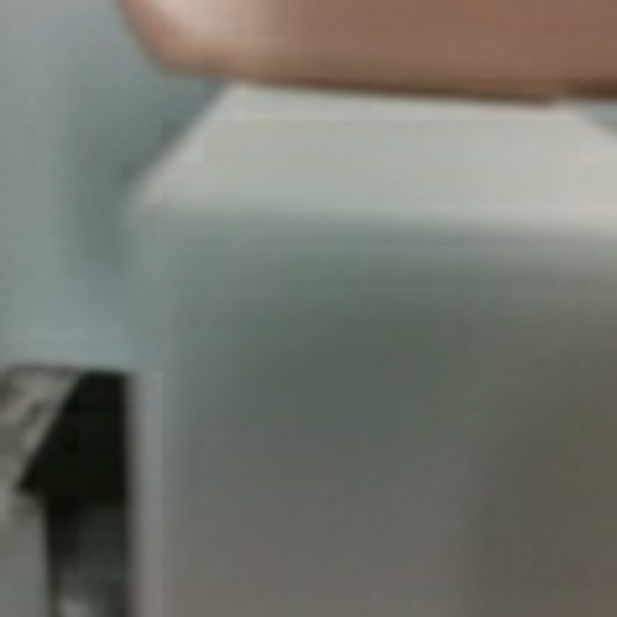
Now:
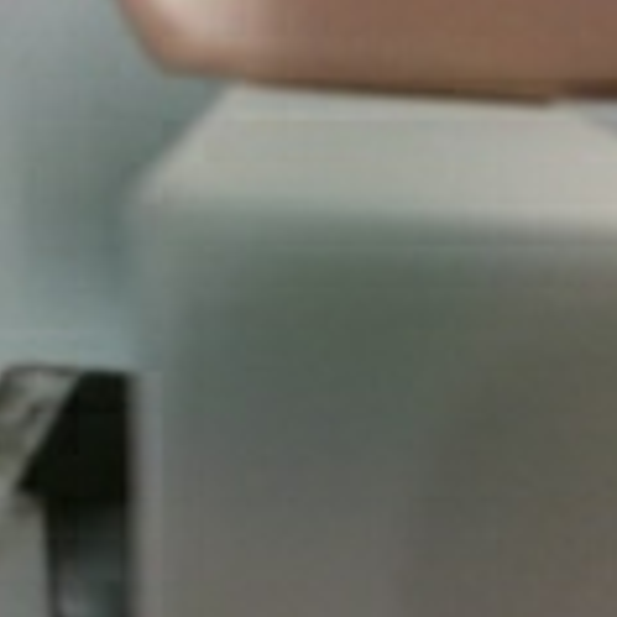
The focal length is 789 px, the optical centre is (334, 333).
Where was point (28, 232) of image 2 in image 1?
out of view
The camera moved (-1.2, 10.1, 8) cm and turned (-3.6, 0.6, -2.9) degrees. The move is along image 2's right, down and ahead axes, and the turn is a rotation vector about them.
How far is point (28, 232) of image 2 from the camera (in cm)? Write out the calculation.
In image 1: out of view, so can't triangulate
Estimated depth ≈ 16.8 cm
